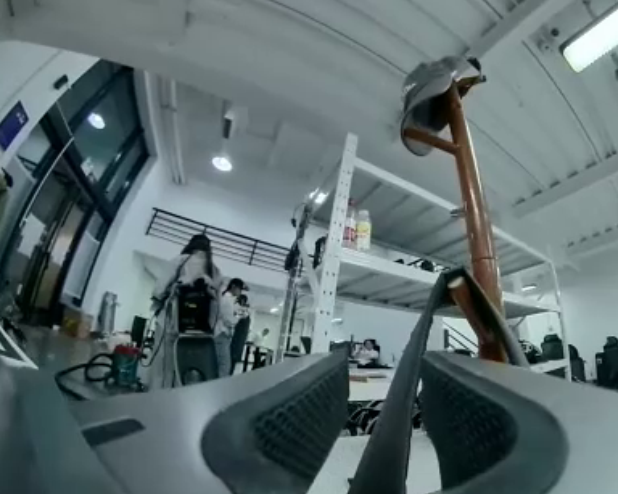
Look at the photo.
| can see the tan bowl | No. |
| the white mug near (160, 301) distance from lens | Not in frame. |
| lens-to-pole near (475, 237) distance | 0.8 feet. |
